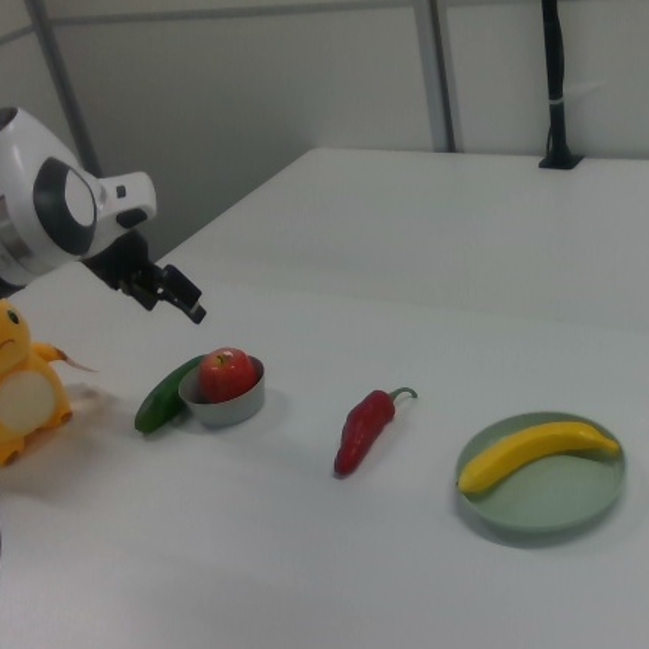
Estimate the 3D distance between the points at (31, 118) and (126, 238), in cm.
17.5
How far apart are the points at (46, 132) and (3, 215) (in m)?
0.12
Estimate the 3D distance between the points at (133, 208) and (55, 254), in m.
0.14
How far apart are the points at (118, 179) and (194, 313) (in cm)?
19.4
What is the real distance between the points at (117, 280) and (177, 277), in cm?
7.1
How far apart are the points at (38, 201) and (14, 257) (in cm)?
6.3
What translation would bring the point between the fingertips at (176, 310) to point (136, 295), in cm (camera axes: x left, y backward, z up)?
5.1, 0.5, 2.0
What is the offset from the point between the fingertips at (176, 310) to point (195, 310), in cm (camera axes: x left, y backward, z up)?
-3.8, 4.6, -0.2
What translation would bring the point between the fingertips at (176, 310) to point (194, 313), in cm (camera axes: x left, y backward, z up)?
-3.6, 4.7, -0.6
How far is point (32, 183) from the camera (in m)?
0.93
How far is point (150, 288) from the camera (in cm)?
114.5
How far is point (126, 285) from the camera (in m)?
1.16
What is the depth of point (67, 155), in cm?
100.4
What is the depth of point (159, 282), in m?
1.11
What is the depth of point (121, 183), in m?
1.07
